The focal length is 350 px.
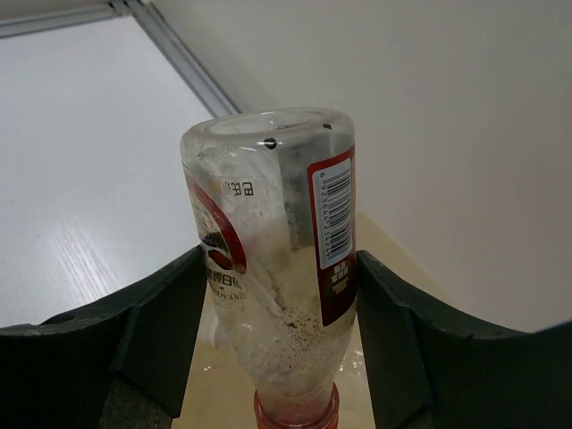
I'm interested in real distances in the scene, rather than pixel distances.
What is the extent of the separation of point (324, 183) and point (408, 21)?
0.973 ft

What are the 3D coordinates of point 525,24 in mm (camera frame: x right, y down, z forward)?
(172, -139, 258)

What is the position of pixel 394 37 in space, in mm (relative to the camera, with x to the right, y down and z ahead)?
(100, -173, 345)

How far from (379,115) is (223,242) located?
338 mm

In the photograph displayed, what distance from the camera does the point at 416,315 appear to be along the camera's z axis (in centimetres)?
7.9

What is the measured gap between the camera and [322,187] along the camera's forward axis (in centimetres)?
10.4

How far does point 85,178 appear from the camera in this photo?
505mm

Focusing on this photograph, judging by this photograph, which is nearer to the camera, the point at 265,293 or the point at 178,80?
the point at 265,293

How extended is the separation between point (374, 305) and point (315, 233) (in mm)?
29

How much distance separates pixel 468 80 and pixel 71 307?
0.499m

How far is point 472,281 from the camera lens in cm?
40.6

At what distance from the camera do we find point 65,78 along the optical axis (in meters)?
0.576

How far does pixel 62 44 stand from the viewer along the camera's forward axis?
60.7cm

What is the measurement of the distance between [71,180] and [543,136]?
22.18 inches

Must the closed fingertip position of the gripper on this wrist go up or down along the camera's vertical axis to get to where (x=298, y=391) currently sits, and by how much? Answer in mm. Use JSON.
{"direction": "down", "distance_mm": 56}

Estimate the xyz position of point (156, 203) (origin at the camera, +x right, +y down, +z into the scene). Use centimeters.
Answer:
(-20.3, -1.3, 51.7)

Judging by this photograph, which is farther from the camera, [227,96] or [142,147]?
[227,96]

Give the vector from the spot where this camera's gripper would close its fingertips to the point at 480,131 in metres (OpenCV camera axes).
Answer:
(0.177, -0.093, 0.171)

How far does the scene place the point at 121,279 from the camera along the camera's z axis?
454mm

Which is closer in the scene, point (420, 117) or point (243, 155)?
point (243, 155)

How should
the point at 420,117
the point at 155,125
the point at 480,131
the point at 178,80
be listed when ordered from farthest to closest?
the point at 178,80, the point at 155,125, the point at 420,117, the point at 480,131

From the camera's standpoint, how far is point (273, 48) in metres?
0.498

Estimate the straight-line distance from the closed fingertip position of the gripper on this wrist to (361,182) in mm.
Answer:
350

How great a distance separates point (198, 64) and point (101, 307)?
68.0 centimetres

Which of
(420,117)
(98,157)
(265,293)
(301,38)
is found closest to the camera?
(265,293)

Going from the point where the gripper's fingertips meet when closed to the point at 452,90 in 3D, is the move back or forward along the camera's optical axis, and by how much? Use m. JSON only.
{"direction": "forward", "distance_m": 0.175}

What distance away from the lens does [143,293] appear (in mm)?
93
